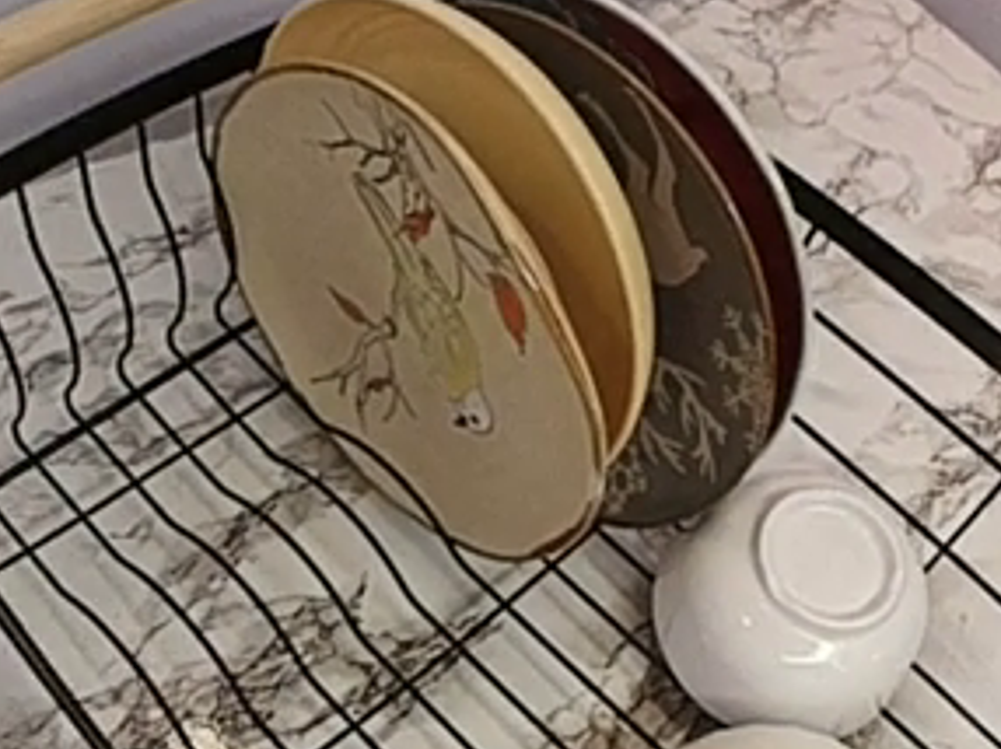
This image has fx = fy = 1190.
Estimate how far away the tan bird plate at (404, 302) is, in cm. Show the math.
Physical span: about 18.9 cm
Opposite edges: (269, 75), (552, 547)
Span in the image = sqrt((552 - 269)^2 + (547 - 75)^2) = 550 px
Distance from the camera = focal length * physical span / span in the image = 1190 * 18.9 / 550 = 40.9 cm
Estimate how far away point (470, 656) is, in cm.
45.5
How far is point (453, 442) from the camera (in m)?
0.443
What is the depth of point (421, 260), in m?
0.400
